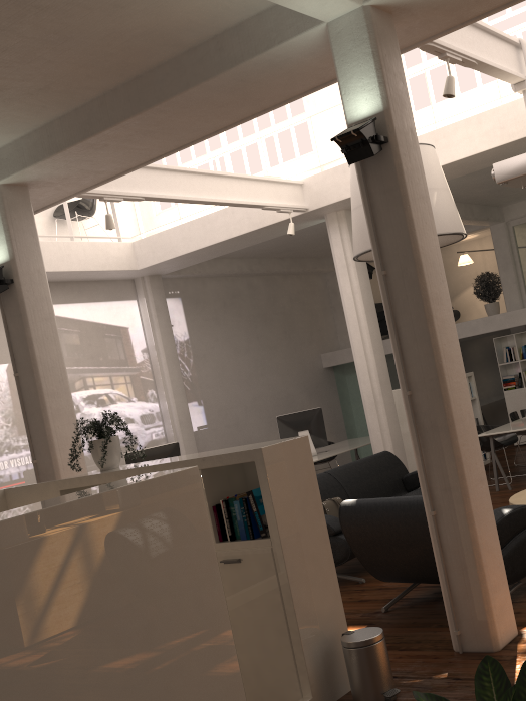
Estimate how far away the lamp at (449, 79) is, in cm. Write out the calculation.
Edge pixels: (447, 60), (447, 99)
Physical size ≈ 35.6 cm
Size in the image = 99 - 60 = 39 px
Focal length ≈ 890 px
Depth = focal length · physical size / size in the image = 890 · 35.6 / 39 = 812.4 cm
